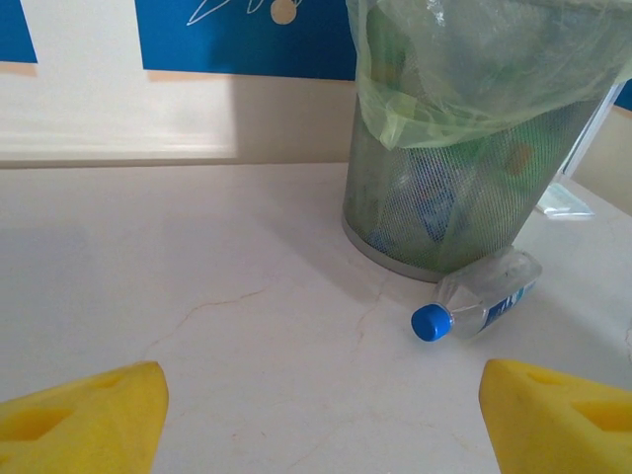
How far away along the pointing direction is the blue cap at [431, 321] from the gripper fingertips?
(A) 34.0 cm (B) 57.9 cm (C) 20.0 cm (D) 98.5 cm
C
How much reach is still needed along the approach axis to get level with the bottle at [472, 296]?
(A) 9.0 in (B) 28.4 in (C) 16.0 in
A
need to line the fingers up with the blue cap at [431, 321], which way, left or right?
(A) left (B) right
B
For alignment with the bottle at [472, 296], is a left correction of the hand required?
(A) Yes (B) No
B
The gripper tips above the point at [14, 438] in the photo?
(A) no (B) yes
B
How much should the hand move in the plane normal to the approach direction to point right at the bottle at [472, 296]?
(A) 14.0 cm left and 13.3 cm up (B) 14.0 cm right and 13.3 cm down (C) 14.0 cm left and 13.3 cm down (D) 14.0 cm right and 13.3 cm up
B
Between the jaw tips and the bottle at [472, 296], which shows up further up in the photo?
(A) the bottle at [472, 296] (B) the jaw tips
A
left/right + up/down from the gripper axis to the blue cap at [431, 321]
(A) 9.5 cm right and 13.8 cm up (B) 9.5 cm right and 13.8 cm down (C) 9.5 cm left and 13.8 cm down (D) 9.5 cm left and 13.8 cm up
B
